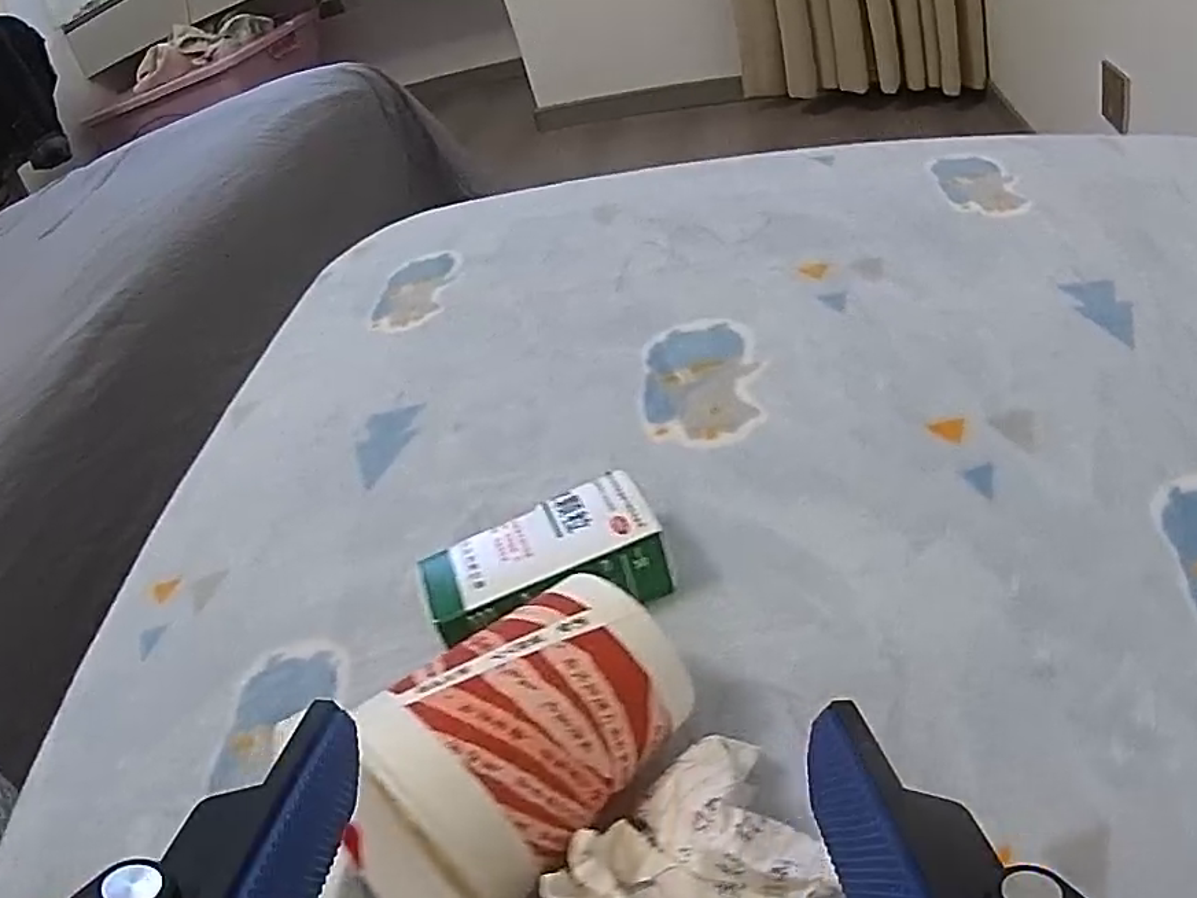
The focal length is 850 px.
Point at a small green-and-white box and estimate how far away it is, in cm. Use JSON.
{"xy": [596, 526], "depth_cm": 27.3}
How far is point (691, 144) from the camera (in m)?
1.631
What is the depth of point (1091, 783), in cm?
19.5
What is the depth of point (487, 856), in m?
0.180
